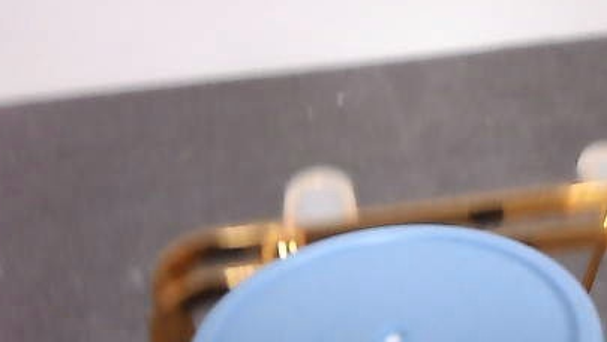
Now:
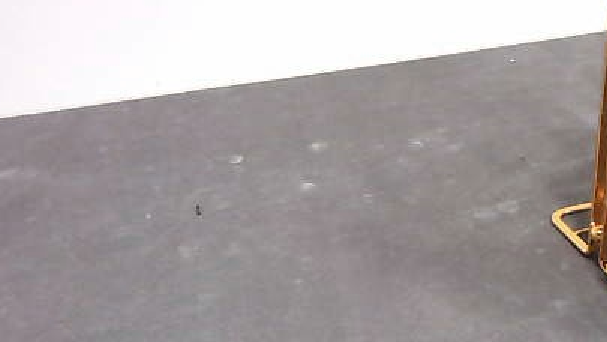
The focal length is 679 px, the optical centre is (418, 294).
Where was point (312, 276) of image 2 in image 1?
out of view
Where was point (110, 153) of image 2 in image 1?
out of view
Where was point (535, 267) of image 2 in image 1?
out of view
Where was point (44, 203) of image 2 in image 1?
out of view
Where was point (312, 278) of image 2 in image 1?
out of view
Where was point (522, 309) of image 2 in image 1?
out of view
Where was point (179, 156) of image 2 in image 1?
out of view
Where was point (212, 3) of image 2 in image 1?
out of view
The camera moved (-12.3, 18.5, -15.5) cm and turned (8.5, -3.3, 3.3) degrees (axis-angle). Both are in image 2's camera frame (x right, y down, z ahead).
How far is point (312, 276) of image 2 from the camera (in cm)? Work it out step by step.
Match in image 1: out of view, so can't triangulate
Depth by eye ~ 38.5 cm
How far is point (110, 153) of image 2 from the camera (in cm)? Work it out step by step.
Match in image 1: out of view, so can't triangulate
Depth by eye ~ 54.9 cm
